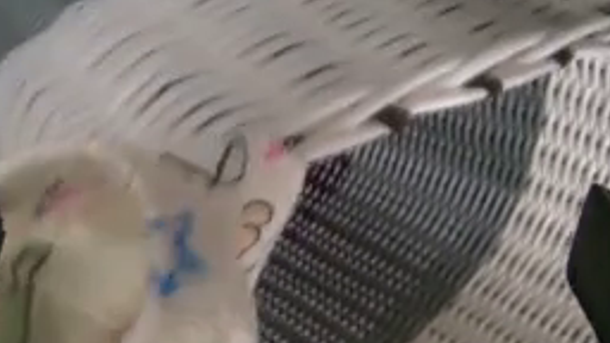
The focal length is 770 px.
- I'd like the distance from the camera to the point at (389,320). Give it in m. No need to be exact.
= 0.60
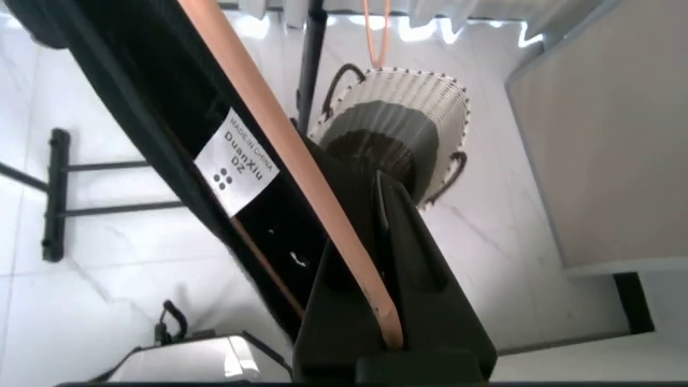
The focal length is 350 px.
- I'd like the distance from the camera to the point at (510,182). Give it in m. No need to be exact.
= 1.33
